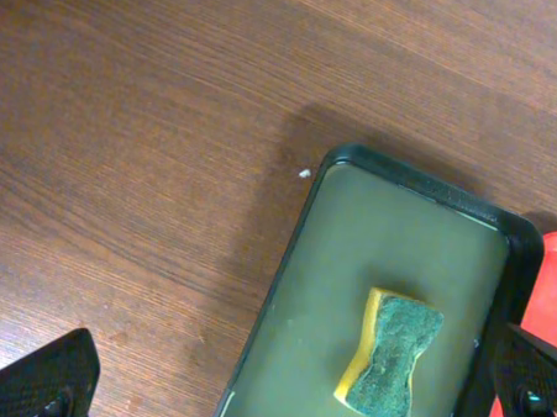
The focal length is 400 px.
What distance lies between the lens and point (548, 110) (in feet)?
1.185

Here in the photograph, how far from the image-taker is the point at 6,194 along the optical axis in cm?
33.2

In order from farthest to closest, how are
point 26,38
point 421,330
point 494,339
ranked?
point 26,38, point 494,339, point 421,330

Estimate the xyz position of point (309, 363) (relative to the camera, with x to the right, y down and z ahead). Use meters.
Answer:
(0.025, 0.124, 0.320)

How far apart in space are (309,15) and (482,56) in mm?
167

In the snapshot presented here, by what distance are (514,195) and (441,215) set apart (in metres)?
0.075

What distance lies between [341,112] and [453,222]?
0.137 m

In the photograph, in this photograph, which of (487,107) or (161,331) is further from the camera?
(487,107)

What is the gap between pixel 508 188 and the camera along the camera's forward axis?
1.149 ft

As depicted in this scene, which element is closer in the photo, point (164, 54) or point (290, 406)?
point (290, 406)

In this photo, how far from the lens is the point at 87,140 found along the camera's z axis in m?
0.340

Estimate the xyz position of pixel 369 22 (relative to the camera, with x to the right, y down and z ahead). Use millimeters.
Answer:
(85, -172, 365)

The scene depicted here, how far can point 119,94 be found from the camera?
347mm

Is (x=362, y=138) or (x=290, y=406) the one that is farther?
(x=362, y=138)

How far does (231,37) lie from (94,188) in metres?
0.175

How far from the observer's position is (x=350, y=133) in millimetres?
351

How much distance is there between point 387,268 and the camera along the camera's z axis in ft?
1.088

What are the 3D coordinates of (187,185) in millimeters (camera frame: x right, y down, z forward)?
(-76, -19, 339)

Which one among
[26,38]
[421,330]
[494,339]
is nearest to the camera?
[421,330]

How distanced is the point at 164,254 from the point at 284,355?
126 millimetres

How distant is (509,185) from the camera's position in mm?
351

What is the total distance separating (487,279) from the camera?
0.333 m

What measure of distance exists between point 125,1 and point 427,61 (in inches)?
10.92
